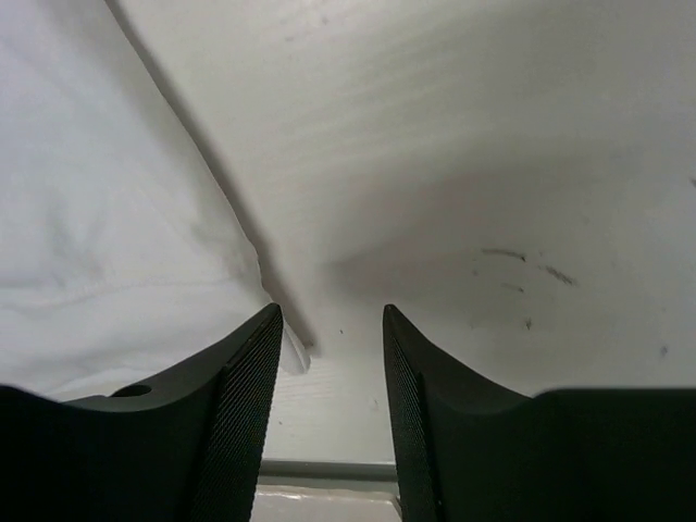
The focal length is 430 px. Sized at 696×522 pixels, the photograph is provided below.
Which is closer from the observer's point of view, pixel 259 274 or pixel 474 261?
pixel 474 261

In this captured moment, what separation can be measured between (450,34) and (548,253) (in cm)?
8.1

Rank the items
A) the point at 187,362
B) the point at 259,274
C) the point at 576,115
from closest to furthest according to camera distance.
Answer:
the point at 187,362 → the point at 576,115 → the point at 259,274

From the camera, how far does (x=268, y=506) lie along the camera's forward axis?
0.330 meters

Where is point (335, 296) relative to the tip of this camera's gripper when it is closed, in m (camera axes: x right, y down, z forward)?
(0.001, -0.004, 0.033)

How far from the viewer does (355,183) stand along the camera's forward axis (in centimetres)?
14.8

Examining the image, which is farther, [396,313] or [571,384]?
[571,384]

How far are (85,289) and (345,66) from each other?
0.581ft

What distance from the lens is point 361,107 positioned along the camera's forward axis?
0.131 meters

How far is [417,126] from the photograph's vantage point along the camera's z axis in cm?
13.1

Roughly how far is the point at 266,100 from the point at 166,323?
135 mm

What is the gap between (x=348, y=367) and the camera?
0.211 m

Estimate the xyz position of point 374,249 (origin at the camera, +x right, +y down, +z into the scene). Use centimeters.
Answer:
(1.0, -0.7, 16.3)

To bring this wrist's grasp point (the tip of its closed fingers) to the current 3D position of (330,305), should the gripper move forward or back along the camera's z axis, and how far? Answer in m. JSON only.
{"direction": "forward", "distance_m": 0.037}

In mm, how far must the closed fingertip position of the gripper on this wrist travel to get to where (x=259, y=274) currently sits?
49

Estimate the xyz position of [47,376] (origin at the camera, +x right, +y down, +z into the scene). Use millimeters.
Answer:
(-204, 74, 286)

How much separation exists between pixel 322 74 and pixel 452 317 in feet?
0.347

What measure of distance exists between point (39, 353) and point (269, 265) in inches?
7.69

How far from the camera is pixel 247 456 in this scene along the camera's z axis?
0.330 feet

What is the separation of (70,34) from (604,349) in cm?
22.4

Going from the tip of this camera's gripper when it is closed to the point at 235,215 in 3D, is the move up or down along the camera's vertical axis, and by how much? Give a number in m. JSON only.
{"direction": "up", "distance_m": 0.037}

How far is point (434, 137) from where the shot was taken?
13.2cm

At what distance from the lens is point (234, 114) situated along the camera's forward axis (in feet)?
0.463

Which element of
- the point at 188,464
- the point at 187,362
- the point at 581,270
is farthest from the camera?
the point at 581,270

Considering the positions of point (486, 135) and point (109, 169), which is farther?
point (109, 169)

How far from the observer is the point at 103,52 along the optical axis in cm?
13.7

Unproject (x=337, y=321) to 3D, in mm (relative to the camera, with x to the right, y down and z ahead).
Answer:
(-5, 24, 192)
